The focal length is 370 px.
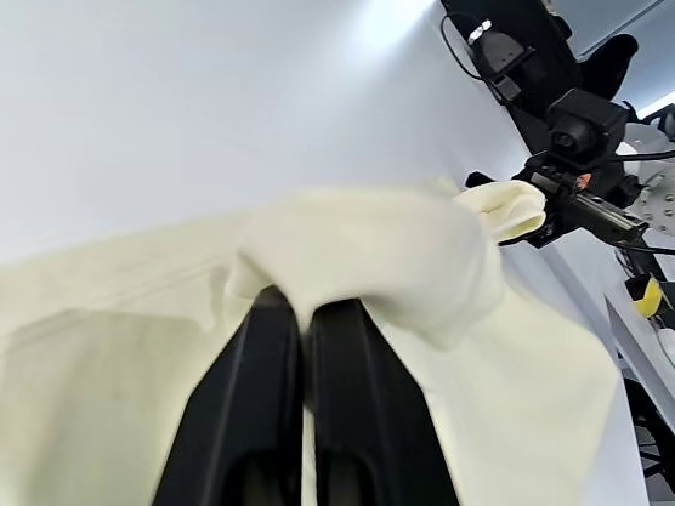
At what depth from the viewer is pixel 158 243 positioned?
13.4 centimetres

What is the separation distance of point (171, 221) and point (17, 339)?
0.204 ft

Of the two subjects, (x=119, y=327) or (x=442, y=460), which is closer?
(x=442, y=460)

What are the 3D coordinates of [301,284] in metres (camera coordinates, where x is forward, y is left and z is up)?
(0.079, 0.008, -0.007)

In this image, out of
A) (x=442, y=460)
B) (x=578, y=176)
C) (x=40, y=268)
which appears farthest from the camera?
(x=578, y=176)

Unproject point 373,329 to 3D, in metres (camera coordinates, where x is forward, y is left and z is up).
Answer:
(0.070, -0.007, -0.015)

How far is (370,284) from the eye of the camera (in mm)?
87

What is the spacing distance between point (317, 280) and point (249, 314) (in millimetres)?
17

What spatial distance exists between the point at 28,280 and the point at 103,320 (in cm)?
2.2

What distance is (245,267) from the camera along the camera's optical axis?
109mm

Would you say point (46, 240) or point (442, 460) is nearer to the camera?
point (442, 460)

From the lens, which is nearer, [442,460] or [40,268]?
[442,460]

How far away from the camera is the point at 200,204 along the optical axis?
0.156 meters

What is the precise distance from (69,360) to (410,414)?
95 mm

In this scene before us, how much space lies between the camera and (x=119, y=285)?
0.118 metres

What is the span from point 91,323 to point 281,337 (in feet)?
0.246

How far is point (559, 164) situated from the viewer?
0.310 m

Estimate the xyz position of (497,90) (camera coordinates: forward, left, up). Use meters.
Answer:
(0.764, -0.319, 0.324)

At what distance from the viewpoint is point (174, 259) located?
0.135 metres

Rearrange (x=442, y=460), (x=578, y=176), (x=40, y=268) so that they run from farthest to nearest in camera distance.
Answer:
(x=578, y=176)
(x=40, y=268)
(x=442, y=460)

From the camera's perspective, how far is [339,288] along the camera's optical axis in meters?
0.080

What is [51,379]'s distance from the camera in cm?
9.5
